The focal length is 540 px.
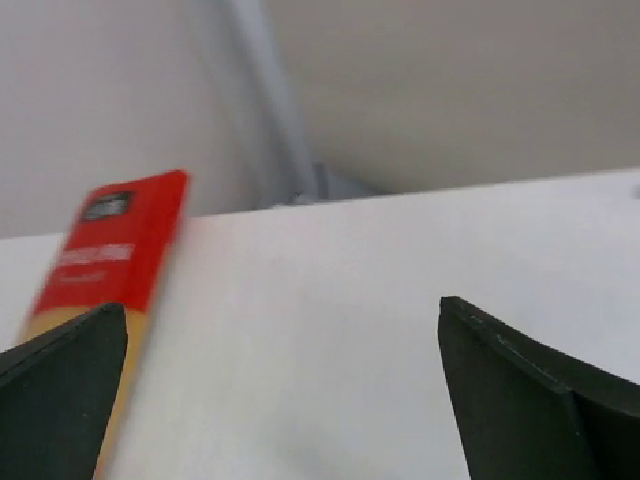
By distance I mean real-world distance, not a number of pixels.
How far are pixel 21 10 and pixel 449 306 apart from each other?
1.978ft

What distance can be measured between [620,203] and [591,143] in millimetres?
257

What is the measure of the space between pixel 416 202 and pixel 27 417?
0.869 feet

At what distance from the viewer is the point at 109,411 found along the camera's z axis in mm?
134

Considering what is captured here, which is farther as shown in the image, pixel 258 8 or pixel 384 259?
pixel 258 8

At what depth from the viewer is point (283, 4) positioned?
2.235 feet

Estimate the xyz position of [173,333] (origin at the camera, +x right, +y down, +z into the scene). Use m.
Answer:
(-0.082, 0.052, 0.299)

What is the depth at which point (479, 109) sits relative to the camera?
57.9 cm

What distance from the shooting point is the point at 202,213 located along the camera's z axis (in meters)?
0.879

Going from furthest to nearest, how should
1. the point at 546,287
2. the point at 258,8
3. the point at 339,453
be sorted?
the point at 258,8
the point at 546,287
the point at 339,453

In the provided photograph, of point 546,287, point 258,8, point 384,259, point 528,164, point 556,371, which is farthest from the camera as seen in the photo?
point 258,8

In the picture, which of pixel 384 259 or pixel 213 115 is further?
pixel 213 115

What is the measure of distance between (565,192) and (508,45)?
0.821ft

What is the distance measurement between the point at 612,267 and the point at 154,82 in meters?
0.632

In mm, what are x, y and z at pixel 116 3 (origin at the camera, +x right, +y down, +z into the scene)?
(-247, -288, 643)

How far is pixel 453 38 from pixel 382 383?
403mm

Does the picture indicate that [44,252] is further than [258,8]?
No

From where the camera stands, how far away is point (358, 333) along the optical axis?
272 millimetres

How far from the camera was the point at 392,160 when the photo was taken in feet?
2.500

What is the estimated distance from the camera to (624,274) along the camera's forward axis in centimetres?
26.0

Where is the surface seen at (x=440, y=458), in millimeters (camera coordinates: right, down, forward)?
(49, 89, 221)

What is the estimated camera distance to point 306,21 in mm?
673

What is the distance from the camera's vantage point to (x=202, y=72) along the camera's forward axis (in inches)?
31.16
